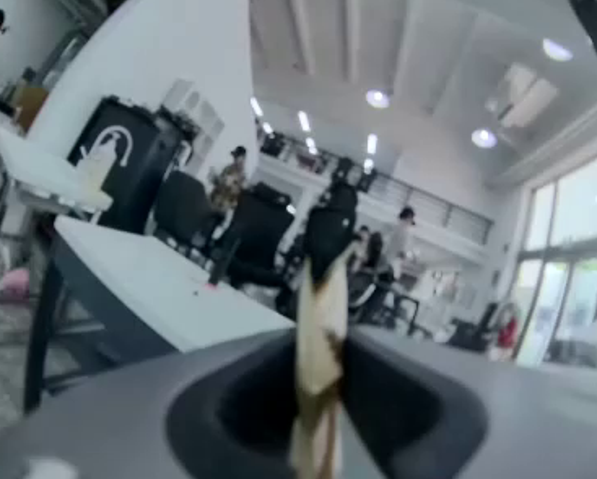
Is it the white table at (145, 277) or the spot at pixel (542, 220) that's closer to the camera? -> The white table at (145, 277) is the nearer one.
